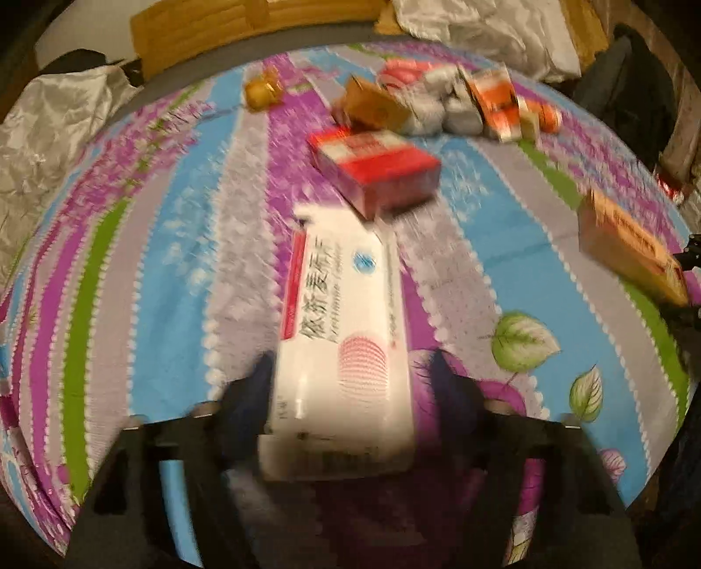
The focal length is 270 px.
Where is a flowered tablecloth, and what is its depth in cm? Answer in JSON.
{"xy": [145, 272], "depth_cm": 15.4}
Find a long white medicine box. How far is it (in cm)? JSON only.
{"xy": [342, 333], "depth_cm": 10.2}
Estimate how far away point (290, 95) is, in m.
0.31
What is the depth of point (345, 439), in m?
0.08
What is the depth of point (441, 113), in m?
0.20
